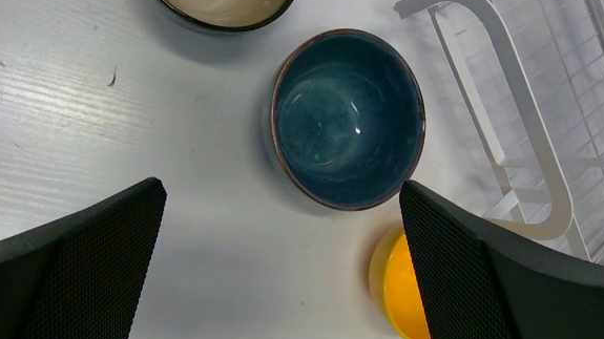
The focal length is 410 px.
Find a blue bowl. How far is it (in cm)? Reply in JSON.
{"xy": [346, 104], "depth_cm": 38.0}
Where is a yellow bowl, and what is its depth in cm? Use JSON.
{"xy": [401, 308], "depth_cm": 37.3}
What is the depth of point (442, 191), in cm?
43.7
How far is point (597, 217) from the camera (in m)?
0.55
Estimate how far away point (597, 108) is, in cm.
55.8
